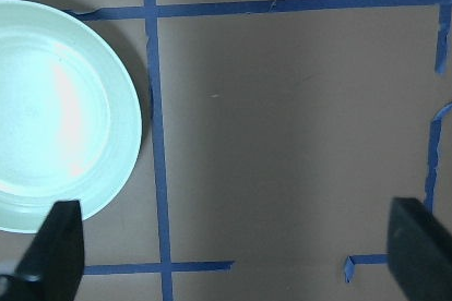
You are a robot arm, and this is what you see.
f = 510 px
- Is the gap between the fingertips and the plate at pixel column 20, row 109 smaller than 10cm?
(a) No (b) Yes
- a
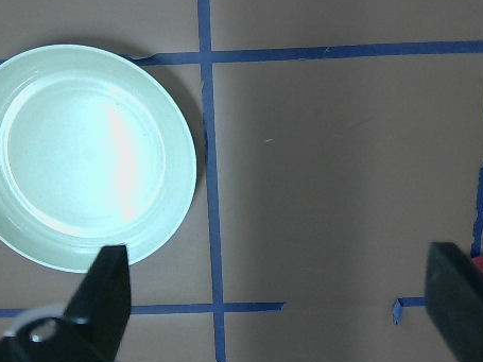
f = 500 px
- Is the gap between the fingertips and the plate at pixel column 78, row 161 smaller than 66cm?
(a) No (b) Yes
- b
